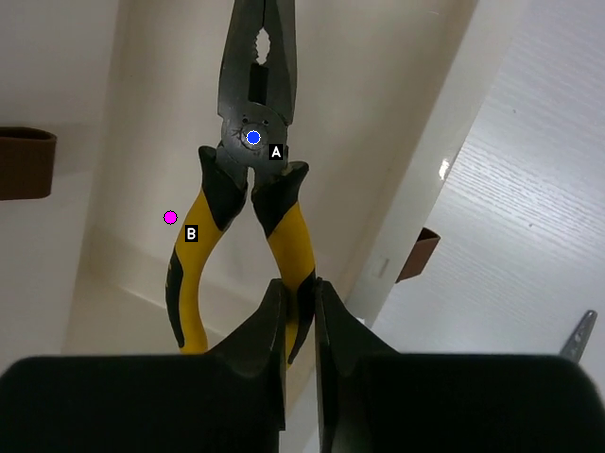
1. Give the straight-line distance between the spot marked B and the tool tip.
11.5 cm
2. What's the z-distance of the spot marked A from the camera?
10.1 cm
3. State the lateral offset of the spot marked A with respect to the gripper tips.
1.2 cm left
